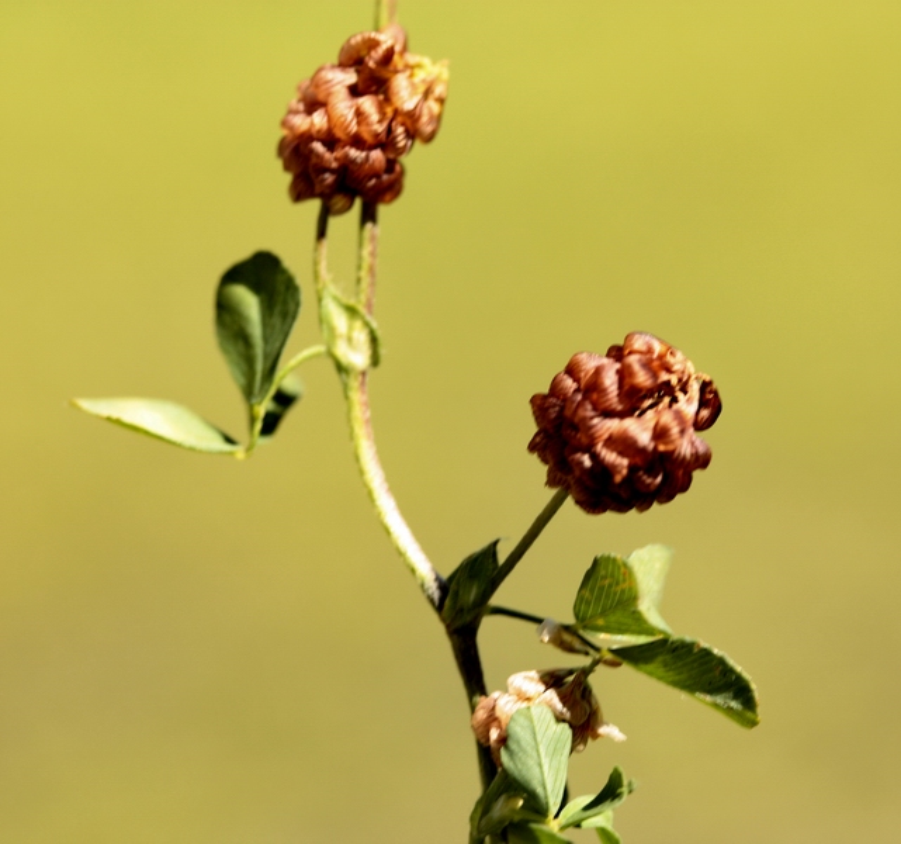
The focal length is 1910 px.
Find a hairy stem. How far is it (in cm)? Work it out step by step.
Position in the image: (361, 411)
Endpoints: (322, 206), (435, 608)
Apparent span = sqrt((435 - 322)**2 + (608 - 206)**2) = 418 px
Actual span ~ 2.4 cm
Distance from the camera = focal length * actual span / apparent span = 1910 * 2.4 / 418 = 11.0 cm
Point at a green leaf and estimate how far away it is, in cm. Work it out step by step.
Position in the image: (160, 422)
Endpoints: (73, 400), (239, 446)
Apparent span = sqrt((239 - 73)**2 + (446 - 400)**2) = 172 px
Actual span ~ 1.1 cm
Distance from the camera = focal length * actual span / apparent span = 1910 * 1.1 / 172 = 12.2 cm
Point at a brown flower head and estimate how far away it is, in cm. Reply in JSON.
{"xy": [624, 425], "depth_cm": 9.8}
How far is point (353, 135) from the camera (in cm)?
11.6
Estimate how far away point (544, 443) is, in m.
0.102
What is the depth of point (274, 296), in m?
0.128
